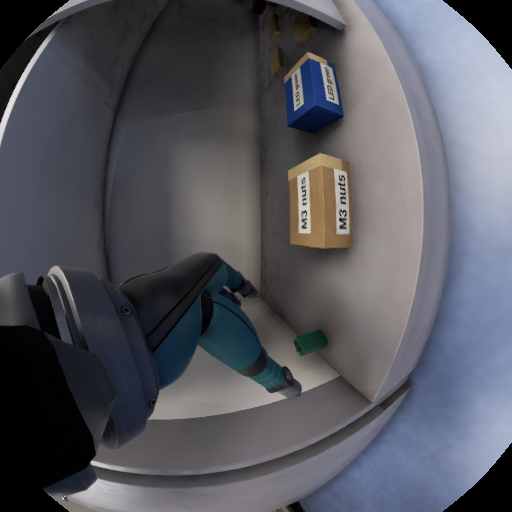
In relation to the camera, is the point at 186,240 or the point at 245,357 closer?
the point at 245,357

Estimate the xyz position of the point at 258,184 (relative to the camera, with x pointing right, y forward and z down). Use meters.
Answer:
(0.006, 0.452, -0.178)

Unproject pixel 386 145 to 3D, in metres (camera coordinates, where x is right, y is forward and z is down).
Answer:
(0.125, 0.131, -0.106)

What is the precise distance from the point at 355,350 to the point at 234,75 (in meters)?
0.679

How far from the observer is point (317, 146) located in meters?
0.232

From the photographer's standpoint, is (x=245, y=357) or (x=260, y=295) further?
(x=260, y=295)

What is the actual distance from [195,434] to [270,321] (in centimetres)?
26.9

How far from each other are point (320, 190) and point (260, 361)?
0.532 feet

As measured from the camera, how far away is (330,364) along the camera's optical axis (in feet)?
0.755

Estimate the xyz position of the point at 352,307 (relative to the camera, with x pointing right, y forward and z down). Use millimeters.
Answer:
(113, 198, 60)

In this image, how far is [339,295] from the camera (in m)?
0.220

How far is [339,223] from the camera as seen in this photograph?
7.27 inches

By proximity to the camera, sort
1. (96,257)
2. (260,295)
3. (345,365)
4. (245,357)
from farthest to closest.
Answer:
(260,295), (96,257), (345,365), (245,357)

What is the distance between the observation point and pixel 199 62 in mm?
327

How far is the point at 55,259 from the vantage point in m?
0.168

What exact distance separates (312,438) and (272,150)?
48.2 centimetres

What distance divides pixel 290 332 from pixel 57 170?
483 millimetres

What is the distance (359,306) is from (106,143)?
0.578 metres

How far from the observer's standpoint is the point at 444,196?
0.446ft

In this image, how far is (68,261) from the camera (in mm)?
203

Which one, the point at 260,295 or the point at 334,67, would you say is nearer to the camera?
the point at 334,67

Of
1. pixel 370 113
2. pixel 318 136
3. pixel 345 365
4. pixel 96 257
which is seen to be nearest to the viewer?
pixel 370 113

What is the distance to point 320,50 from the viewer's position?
161 millimetres
